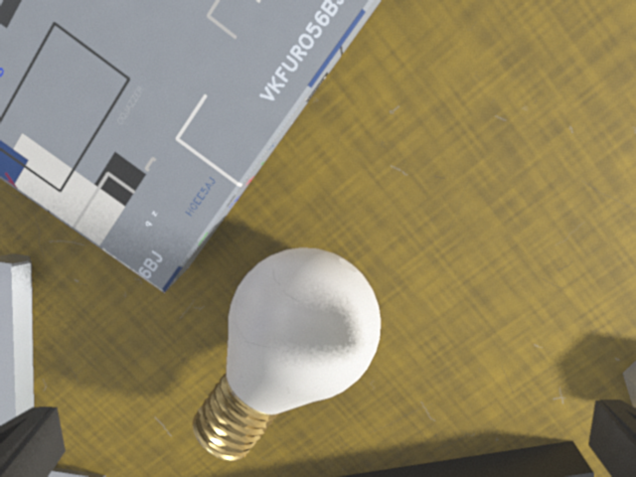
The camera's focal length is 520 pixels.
The hex key, left or right of the fingertips, and how much? Report lengths in millimetres. -> About 82 millimetres to the left.
Pixel <399, 145>, left or right of the fingertips, and how much? Report lengths in millimetres. -> About 19 millimetres to the right.
The bulb, left or right of the fingertips, and how much? Report lengths in millimetres. -> About 7 millimetres to the left.
Pixel <292, 194>, left or right of the fingertips, and how much? Report lengths in millimetres. -> About 8 millimetres to the left.
Pixel <442, 444>, left or right of the fingertips, and how much? Report lengths in millimetres. -> About 34 millimetres to the right.
